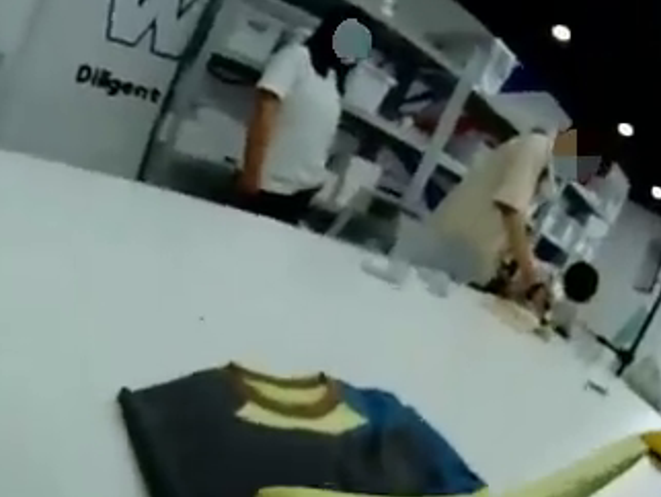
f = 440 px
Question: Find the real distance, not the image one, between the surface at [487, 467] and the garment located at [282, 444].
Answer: approximately 0.28 meters

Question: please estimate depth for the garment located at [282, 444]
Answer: approximately 0.34 meters

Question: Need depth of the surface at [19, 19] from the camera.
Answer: approximately 1.55 meters

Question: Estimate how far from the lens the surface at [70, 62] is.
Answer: approximately 1.99 meters

